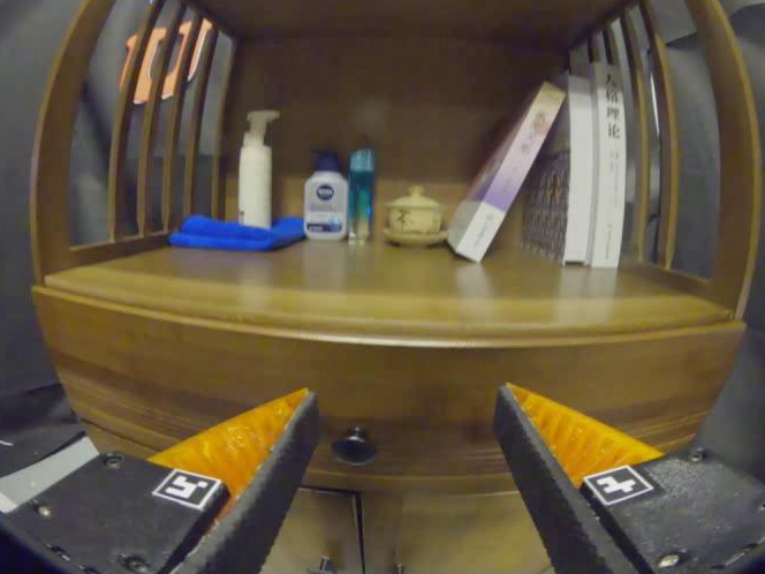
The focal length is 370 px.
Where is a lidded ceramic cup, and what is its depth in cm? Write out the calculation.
Location: (416, 213)
Endpoints: (387, 213), (447, 219)
Apparent size = √((447 − 387)² + (219 − 213)²) = 60 px
True size ≈ 7.8 cm
Distance = focal length × true size ÷ apparent size = 370 × 7.8 ÷ 60 = 48.1 cm
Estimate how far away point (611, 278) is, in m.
0.312
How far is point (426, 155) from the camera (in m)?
0.522
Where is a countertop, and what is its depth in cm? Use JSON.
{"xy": [393, 294], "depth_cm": 25.2}
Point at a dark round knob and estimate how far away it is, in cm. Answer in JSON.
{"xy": [354, 446], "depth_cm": 18.5}
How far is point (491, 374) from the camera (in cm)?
18.6
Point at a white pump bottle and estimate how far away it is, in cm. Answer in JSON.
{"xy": [257, 170], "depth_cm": 45.4}
